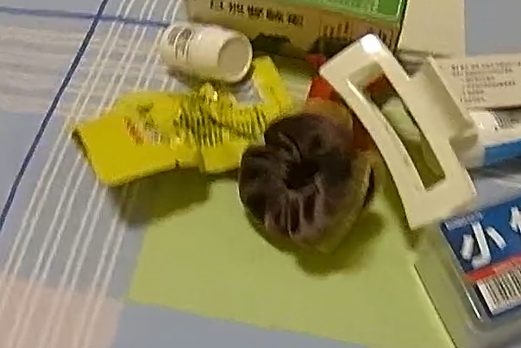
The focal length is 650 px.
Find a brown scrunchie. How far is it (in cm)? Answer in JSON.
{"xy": [304, 185], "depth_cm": 28.1}
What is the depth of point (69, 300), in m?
0.275
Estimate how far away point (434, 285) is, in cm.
27.3
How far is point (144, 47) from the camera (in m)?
0.355
